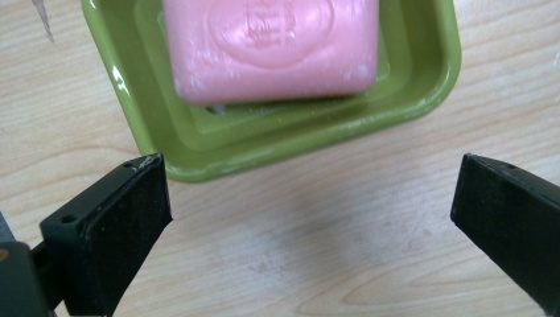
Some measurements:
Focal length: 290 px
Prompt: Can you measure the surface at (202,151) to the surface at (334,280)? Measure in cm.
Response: 10

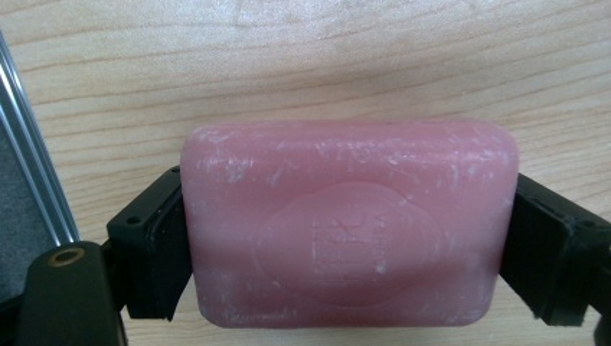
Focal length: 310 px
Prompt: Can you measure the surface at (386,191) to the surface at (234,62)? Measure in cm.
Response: 6

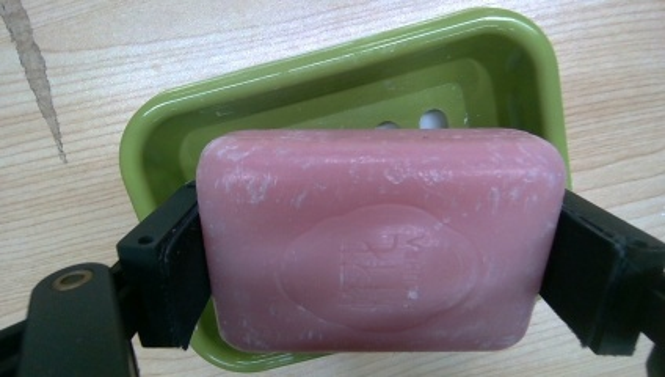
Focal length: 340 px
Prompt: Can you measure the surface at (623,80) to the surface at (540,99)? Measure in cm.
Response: 7

